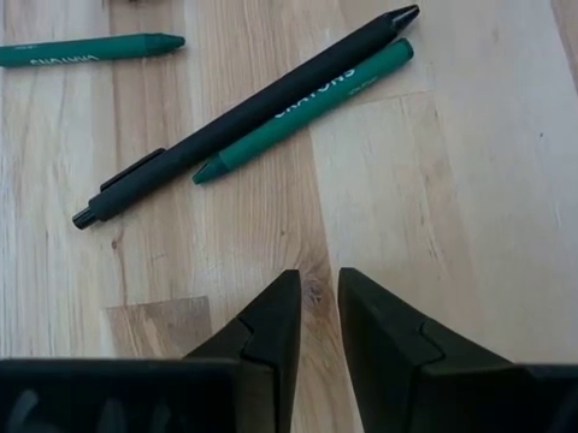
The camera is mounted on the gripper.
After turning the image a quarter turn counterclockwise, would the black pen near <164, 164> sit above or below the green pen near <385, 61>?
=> below
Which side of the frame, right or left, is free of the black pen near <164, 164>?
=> right
